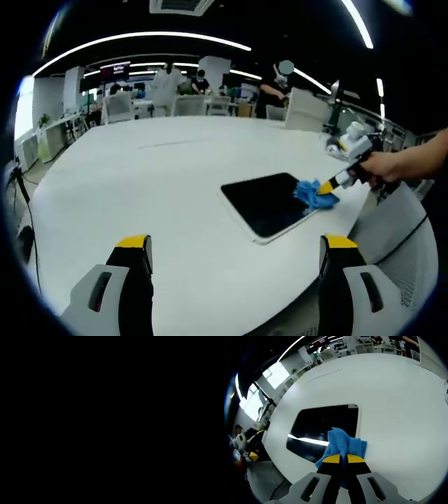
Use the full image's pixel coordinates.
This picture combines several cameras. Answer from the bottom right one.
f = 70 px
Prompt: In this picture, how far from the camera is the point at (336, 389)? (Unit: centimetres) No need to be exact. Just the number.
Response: 26

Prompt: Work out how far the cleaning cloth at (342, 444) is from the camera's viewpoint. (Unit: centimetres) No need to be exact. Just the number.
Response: 11

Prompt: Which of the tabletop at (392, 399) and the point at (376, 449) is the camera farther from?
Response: tabletop at (392, 399)

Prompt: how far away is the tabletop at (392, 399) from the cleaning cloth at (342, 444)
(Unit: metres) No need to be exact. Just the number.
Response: 0.18

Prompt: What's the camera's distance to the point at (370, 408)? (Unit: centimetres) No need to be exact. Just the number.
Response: 17

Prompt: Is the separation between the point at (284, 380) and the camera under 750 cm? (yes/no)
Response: Yes

